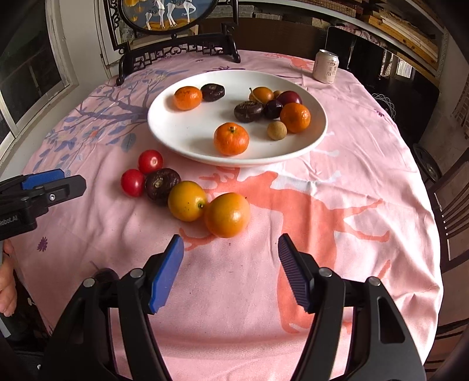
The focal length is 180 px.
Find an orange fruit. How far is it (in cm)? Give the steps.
Pixel: (227, 216)
Edges: (209, 230), (246, 200)
Size in pixels = sqrt((246 - 209)^2 + (230 - 200)^2) = 48 px
Actual size ≈ 3.9 cm
Depth = focal length * actual size / size in pixels = 180 * 3.9 / 48 = 14.6 cm
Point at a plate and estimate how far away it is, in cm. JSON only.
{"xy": [186, 132], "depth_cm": 22.8}
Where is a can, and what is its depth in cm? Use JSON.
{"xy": [326, 64], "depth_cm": 32.4}
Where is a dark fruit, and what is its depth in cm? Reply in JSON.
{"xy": [160, 181], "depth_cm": 17.1}
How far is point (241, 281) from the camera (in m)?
0.136
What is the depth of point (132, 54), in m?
0.385
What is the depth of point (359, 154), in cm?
21.1
